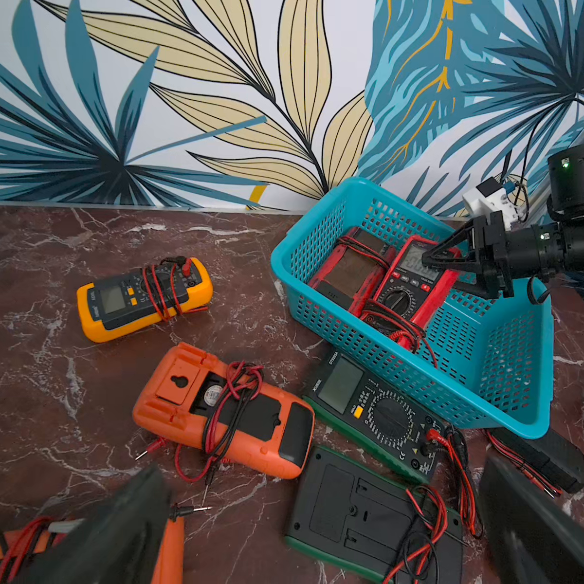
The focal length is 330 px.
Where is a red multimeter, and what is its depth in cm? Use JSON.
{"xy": [414, 288], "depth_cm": 46.6}
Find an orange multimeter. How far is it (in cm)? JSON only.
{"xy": [126, 302], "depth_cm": 37.7}
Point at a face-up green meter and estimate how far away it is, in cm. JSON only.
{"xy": [356, 402], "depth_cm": 39.2}
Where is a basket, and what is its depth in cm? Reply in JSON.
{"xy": [489, 386], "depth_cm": 45.5}
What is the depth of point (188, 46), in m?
0.41
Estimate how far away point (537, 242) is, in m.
0.38
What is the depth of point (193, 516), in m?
0.31
